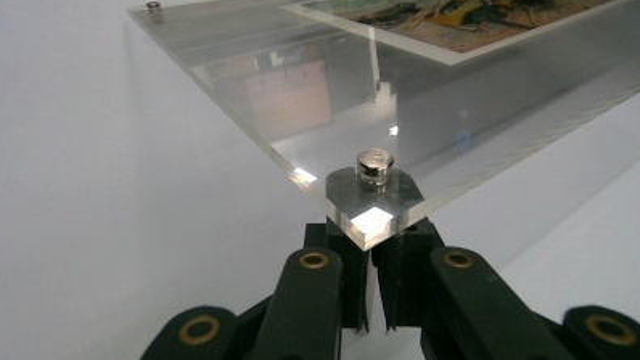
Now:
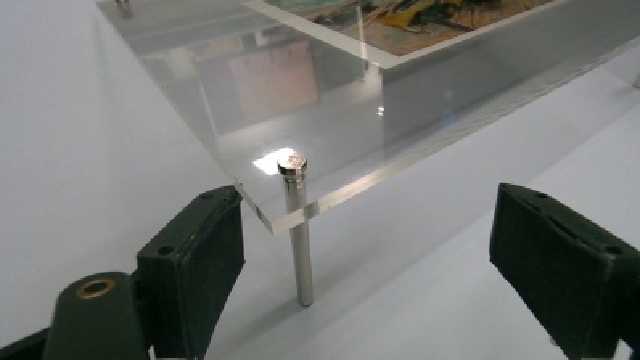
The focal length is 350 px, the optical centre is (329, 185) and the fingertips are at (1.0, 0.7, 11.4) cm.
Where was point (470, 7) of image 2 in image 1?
[522, 7]
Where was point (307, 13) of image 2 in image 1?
[349, 14]
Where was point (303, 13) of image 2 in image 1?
[344, 15]
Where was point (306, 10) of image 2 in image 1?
[346, 12]
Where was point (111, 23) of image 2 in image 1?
[146, 29]
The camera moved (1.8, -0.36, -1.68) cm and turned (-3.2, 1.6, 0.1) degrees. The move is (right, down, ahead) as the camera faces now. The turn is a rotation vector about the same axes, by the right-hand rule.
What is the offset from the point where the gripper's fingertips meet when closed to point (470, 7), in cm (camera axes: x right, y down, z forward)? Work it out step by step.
Match in image 1: (522, 7)
Lens distortion: small
Corrected for the turn = (522, 7) rotated by (3.2, -1.6, -0.1) degrees = (515, -16)
Disparity in x = 515 − 470 = 45 px
Pixels from centre = 515 − 329 = 186 px
Depth = (focal length × move right − pixels from centre × move ahead) / disparity = (350 × 1.8 − 186 × (-1.68)) / 45 = (630 − (-312.48)) / 45 = 942.48 / 45 = 20.9 cm
Right of the camera = (x − centre x) × depth / focal length = (470 − 329) × 20.9 / 350 = 8.4 cm
Down from the camera = (y − centre y) × depth / focal length = (7 − 185) × 20.9 / 350 = -10.6 cm
Offset = (right, down, depth) − fingertips = (8.4, -10.6, 20.9) − (1.0, 0.7, 11.4) = (7.4, -11.3, 9.5) cm
Is that point where the fingertips would close? no
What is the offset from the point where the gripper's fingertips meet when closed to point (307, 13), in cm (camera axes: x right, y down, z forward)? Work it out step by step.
Match in image 1: (349, 14)
Lens distortion: small
Corrected for the turn = (349, 14) rotated by (3.2, -1.6, -0.1) degrees = (339, -11)
Disparity in x = 339 − 307 = 32 px
Pixels from centre = 339 − 329 = 10 px
Depth = (focal length × move right − pixels from centre × move ahead) / disparity = (350 × 1.8 − 10 × (-1.68)) / 32 = (630 − (-16.8)) / 32 = 646.8 / 32 = 20.2 cm
Right of the camera = (x − centre x) × depth / focal length = (307 − 329) × 20.2 / 350 = -1.3 cm
Down from the camera = (y − centre y) × depth / focal length = (13 − 185) × 20.2 / 350 = -9.9 cm
Offset = (right, down, depth) − fingertips = (-1.3, -9.9, 20.2) − (1.0, 0.7, 11.4) = (-2.3, -10.6, 8.8) cm
Is that point where the fingertips would close? no
